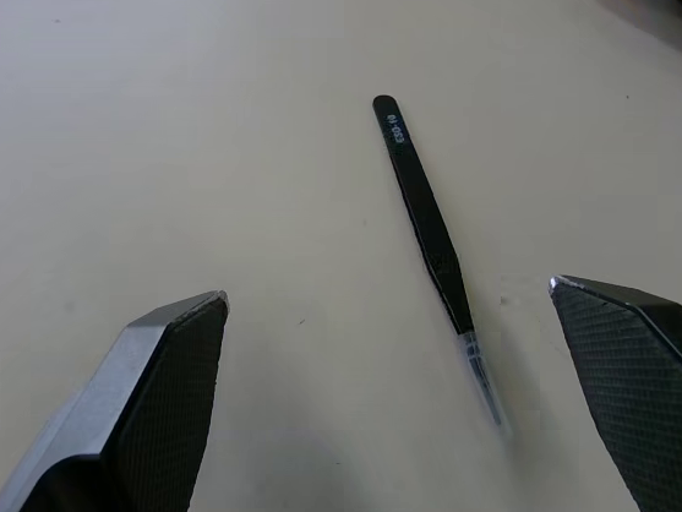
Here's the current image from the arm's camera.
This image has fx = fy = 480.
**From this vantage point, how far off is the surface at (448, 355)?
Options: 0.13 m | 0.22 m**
0.13 m

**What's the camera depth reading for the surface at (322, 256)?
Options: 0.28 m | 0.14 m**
0.14 m

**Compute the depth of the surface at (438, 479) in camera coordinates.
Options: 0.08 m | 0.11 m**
0.11 m

